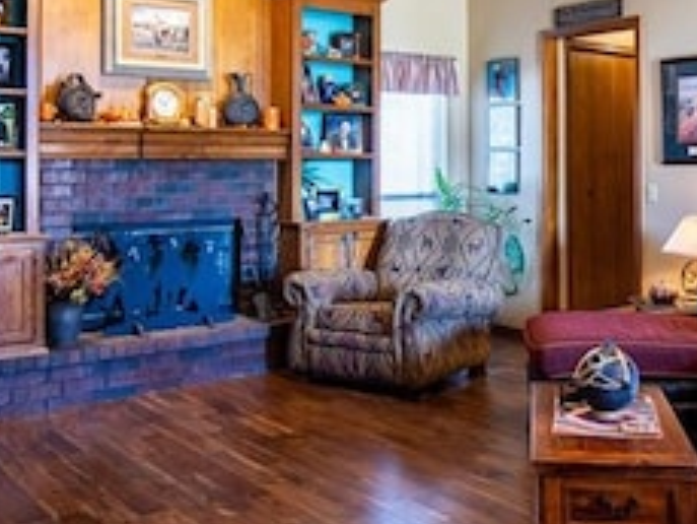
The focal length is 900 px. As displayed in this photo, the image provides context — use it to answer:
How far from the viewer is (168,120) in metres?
5.61

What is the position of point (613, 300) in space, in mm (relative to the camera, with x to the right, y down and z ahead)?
(2055, 275, 6759)

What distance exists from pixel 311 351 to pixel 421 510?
2088mm

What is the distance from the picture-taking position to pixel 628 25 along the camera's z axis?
5.69 metres

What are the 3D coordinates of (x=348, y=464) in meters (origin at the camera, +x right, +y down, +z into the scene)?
(0.02, 0.86, 4.00)

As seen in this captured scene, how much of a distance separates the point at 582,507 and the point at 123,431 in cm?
260

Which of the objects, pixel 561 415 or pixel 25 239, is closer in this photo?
pixel 561 415

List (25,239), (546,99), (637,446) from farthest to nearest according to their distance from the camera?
1. (546,99)
2. (25,239)
3. (637,446)

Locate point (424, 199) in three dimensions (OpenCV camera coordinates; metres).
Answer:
(0.63, -0.51, 7.02)

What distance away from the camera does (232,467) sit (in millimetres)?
4011

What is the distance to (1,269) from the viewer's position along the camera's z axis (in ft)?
16.3

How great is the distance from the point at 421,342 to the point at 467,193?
2.25 m

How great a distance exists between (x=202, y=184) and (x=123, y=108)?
69cm

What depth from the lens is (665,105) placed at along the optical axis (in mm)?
5452

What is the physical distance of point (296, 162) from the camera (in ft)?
19.6

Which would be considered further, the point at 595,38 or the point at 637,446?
the point at 595,38

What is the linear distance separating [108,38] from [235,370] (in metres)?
2.15

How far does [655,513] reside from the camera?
2.74 meters

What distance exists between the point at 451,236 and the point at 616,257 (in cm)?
169

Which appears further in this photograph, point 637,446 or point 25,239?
point 25,239

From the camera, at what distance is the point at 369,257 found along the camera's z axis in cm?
628

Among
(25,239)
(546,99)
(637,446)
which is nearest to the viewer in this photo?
(637,446)

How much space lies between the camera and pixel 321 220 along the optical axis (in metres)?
6.15
